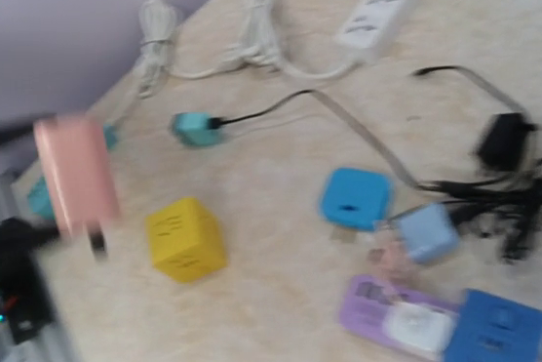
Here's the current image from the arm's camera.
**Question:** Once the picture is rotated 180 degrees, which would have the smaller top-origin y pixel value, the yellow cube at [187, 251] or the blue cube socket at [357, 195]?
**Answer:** The yellow cube

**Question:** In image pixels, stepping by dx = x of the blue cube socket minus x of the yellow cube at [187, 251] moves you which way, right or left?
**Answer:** Right

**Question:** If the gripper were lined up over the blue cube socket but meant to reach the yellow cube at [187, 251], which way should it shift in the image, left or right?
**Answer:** Left

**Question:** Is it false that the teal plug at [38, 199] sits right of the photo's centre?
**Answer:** Yes

